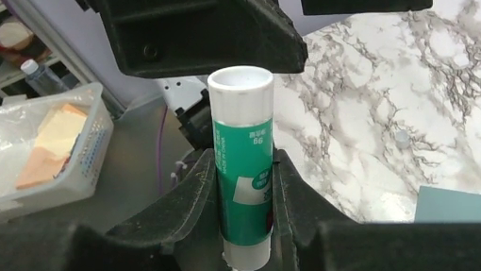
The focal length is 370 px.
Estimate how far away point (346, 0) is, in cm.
19.1
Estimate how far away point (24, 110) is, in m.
0.827
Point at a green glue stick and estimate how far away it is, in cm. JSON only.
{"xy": [240, 91], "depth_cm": 10.5}
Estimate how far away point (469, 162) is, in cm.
50.4
